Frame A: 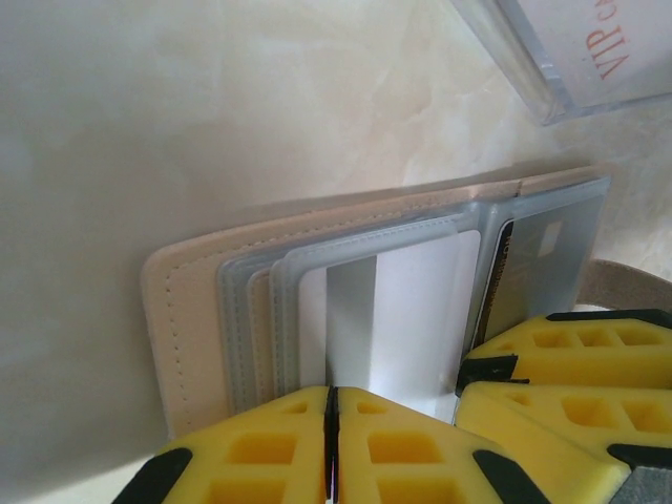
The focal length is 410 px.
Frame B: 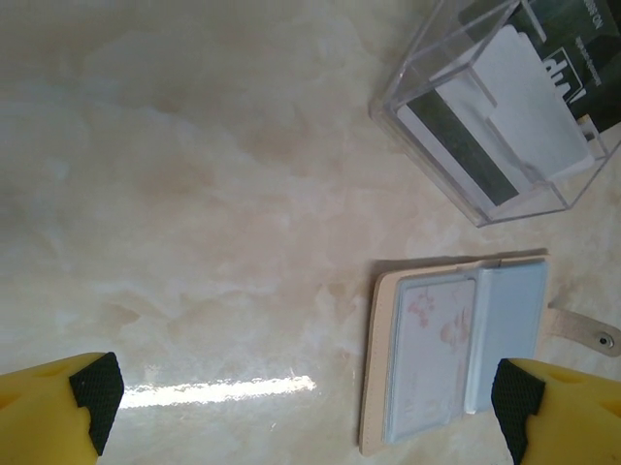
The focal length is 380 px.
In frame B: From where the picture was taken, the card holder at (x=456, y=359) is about 22.6 centimetres away.
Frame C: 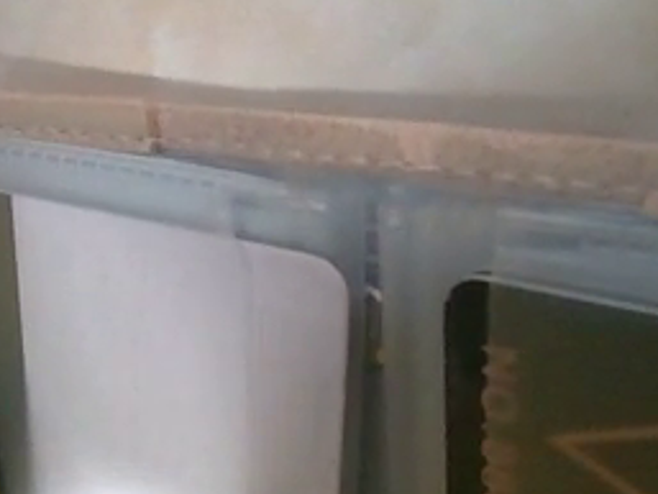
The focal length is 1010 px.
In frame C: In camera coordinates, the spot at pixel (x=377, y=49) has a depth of 7.6 centimetres.
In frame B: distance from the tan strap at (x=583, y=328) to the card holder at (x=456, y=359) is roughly 11.6 centimetres
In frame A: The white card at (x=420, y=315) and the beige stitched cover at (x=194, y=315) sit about 5.6 centimetres from each other.
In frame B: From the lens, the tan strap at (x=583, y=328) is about 26.8 centimetres away.
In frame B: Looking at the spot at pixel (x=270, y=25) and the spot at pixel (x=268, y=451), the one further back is the spot at pixel (x=268, y=451).
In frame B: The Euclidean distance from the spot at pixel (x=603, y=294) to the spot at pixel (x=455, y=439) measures 18.6 centimetres.
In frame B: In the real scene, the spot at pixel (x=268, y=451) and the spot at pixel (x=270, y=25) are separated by 19.1 centimetres, point to point.
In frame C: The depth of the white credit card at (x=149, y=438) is 9.5 centimetres.
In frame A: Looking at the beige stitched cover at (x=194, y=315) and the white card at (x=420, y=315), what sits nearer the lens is the beige stitched cover.
